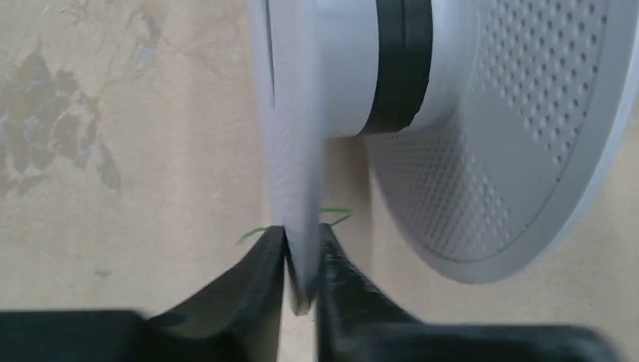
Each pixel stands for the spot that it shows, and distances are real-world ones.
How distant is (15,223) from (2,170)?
3.7 cm

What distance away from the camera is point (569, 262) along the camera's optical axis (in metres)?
0.249

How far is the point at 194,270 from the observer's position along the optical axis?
271 millimetres

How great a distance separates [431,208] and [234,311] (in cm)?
11.2

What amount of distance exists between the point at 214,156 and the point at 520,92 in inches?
7.88

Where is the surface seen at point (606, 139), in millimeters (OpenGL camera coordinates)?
(62, 9, -92)

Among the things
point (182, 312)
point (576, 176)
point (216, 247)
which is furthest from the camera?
point (216, 247)

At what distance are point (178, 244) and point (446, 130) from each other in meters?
0.186

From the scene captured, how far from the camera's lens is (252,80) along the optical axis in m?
0.279

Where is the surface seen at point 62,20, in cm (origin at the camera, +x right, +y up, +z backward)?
(-17.7, 11.0, -29.7)

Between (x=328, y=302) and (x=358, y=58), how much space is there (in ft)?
0.256

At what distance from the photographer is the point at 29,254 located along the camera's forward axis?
0.283m

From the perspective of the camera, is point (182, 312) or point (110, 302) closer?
point (182, 312)

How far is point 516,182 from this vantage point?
12.3 centimetres

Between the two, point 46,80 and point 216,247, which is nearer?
point 216,247

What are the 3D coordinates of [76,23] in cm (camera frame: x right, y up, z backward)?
(-16.7, 10.8, -29.5)

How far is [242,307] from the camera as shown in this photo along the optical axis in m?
0.082

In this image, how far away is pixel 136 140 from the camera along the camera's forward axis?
28.3cm

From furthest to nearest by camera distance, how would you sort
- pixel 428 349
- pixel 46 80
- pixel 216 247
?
pixel 46 80, pixel 216 247, pixel 428 349

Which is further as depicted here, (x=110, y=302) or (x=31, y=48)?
(x=31, y=48)

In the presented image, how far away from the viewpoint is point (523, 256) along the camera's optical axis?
0.124 meters

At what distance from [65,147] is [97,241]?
0.217 feet

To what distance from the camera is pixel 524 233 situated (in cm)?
12.2
